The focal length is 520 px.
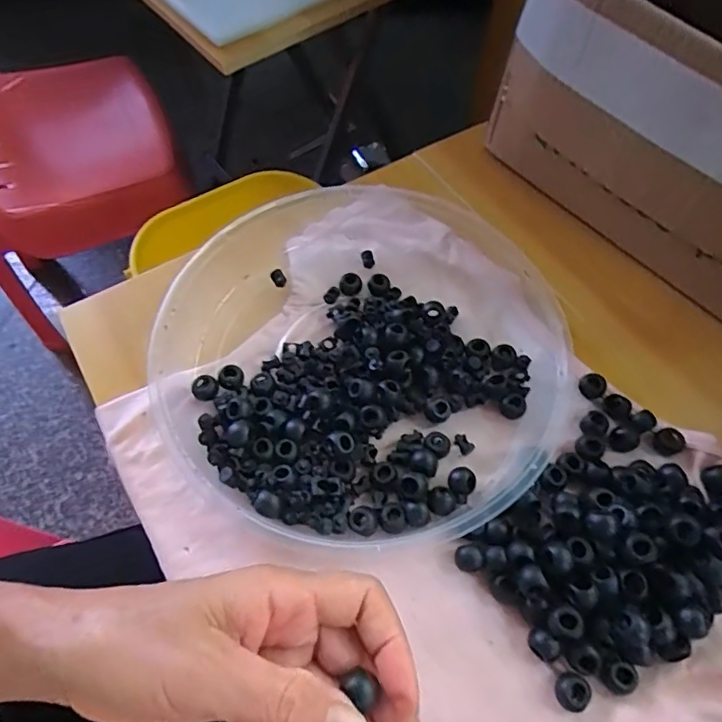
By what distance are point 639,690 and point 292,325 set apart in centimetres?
27.1

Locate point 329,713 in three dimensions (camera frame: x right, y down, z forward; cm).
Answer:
(-1.1, 12.8, 19.0)

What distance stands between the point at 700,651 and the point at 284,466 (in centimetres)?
22.6

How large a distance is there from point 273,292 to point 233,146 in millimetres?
904

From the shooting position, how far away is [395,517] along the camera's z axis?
0.918ft

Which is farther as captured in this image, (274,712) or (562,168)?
(562,168)

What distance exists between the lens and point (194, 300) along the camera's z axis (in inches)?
13.07

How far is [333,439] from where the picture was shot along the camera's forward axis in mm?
287

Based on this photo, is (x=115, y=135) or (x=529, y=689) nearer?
(x=529, y=689)

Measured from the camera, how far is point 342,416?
300 mm

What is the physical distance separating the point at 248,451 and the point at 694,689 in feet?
0.808

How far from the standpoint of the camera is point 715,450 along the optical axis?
0.299m

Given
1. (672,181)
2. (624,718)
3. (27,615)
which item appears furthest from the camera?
(672,181)

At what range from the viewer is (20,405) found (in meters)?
0.880

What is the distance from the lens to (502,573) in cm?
26.5

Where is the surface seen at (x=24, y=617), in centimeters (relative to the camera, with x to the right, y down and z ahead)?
(-13.1, 10.0, 20.4)

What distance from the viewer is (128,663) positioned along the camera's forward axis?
186mm

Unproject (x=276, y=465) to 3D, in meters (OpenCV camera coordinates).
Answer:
(-0.047, 0.058, 0.292)

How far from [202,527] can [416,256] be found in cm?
22.7

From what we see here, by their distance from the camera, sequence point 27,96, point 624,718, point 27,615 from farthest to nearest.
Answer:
point 27,96, point 624,718, point 27,615

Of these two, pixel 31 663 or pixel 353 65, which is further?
pixel 353 65

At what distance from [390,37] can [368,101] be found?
94 millimetres

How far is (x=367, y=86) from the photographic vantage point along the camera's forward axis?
31.98 inches
